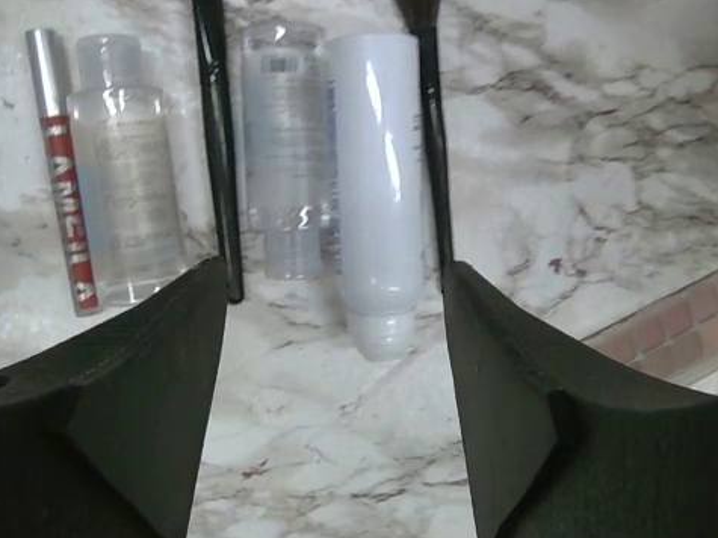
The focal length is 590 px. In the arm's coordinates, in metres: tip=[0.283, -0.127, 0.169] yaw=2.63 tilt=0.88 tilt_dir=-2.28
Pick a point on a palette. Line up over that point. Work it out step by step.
Palette: at (697, 330)
Where the gripper would land: (283, 233)
Error right in the picture ~ 0.252 m
Error up in the picture ~ -0.065 m
Picture right, in the arm's axes = (cos(yaw), sin(yaw)) = (cos(2.63), sin(2.63)) = (-0.872, 0.490)
Picture up, in the arm's axes = (-sin(yaw), cos(yaw)) = (-0.490, -0.872)
Move = error right * picture right + error up * picture up = 0.252 * (-0.872, 0.490) + (-0.065) * (-0.490, -0.872) = (-0.188, 0.180) m
Goal = tip + move = (0.283, -0.127) + (-0.188, 0.180) = (0.095, 0.053) m
Distance to move = sqrt((-0.188)**2 + 0.180**2) = 0.260 m
Lined up before the move (within 0.02 m)? 0.260 >= 0.02, so no
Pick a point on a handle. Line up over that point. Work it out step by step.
Handle: at (207, 2)
Where the gripper would land: (283, 233)
Error right in the picture ~ -0.035 m
Error up in the picture ~ 0.109 m
Picture right, in the arm's axes = (cos(yaw), sin(yaw)) = (cos(2.63), sin(2.63)) = (-0.872, 0.490)
Picture up, in the arm's axes = (-sin(yaw), cos(yaw)) = (-0.490, -0.872)
Move = error right * picture right + error up * picture up = -0.035 * (-0.872, 0.490) + 0.109 * (-0.490, -0.872) = (-0.023, -0.112) m
Goal = tip + move = (0.283, -0.127) + (-0.023, -0.112) = (0.260, -0.239) m
Distance to move = sqrt((-0.023)**2 + (-0.112)**2) = 0.114 m
Lined up before the move (within 0.02 m)? 0.114 >= 0.02, so no
